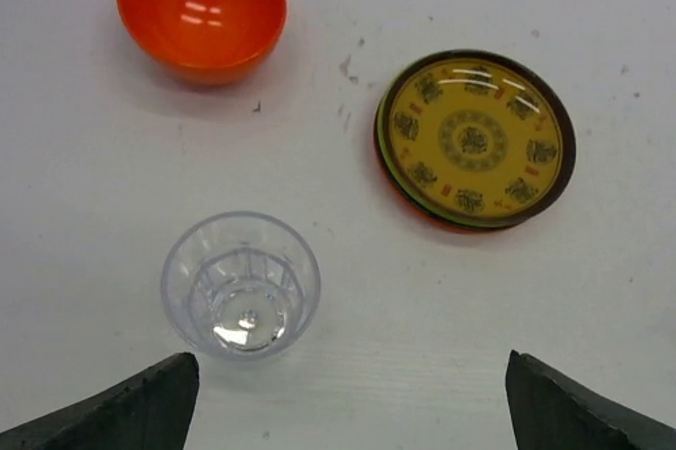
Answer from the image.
### To get the small orange bowl at pixel column 210, row 27 over to the yellow patterned plate at pixel column 473, row 137, would it have to go right or left in the image?
Right.

### Picture-wise, does getting the small orange bowl at pixel column 210, row 27 to the yellow patterned plate at pixel column 473, row 137 require moving it down or up?
Down.

### Is the yellow patterned plate at pixel column 473, row 137 small enough across to fit between gripper fingers set to 10 inches? Answer yes or no.
Yes.

